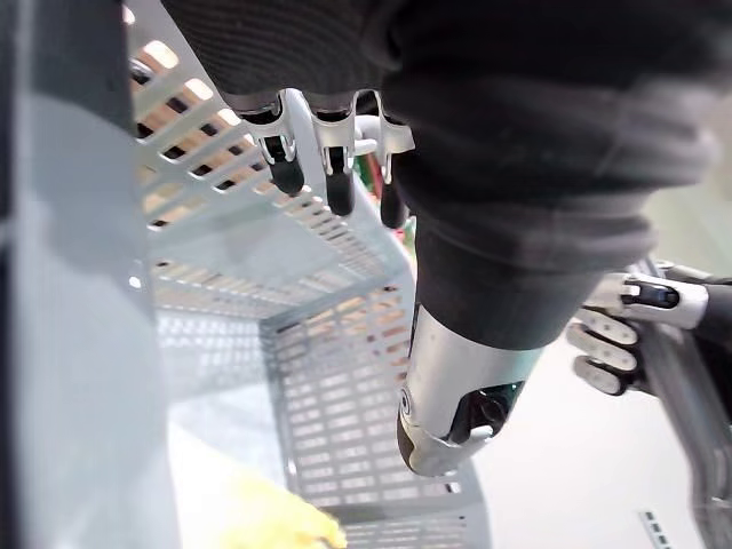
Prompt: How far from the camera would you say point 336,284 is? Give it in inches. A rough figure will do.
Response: Point 336,284 sits about 15 inches away.

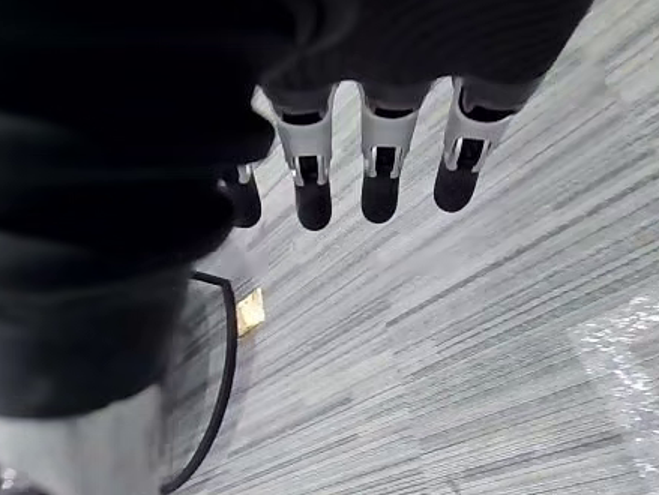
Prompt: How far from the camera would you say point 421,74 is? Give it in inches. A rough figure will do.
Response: Point 421,74 sits about 4 inches away.

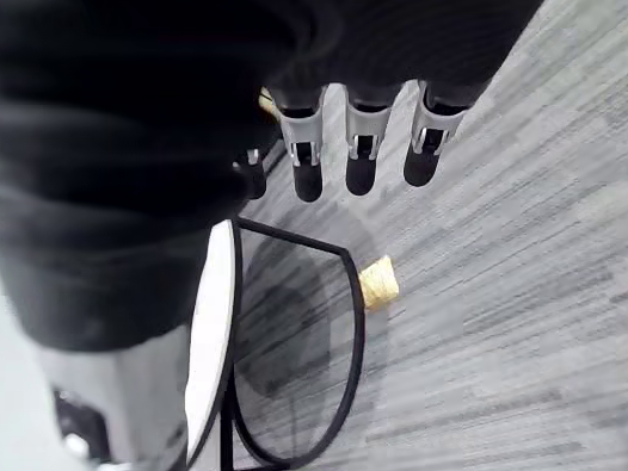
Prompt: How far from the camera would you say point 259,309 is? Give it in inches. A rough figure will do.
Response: Point 259,309 sits about 47 inches away.

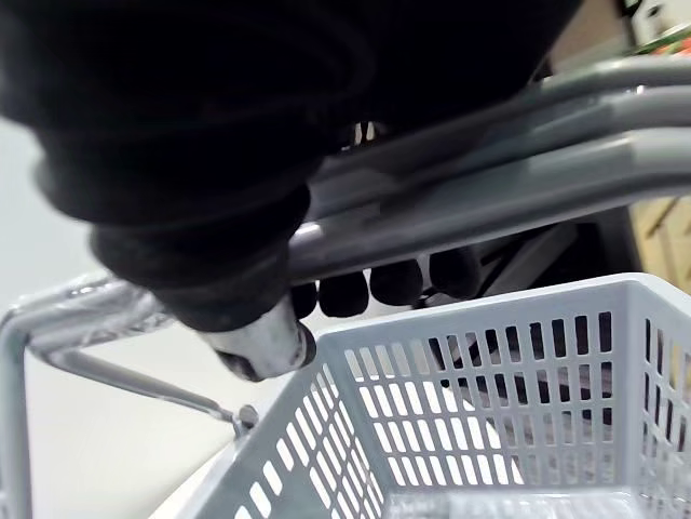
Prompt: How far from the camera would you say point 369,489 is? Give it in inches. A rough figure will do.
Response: Point 369,489 sits about 12 inches away.

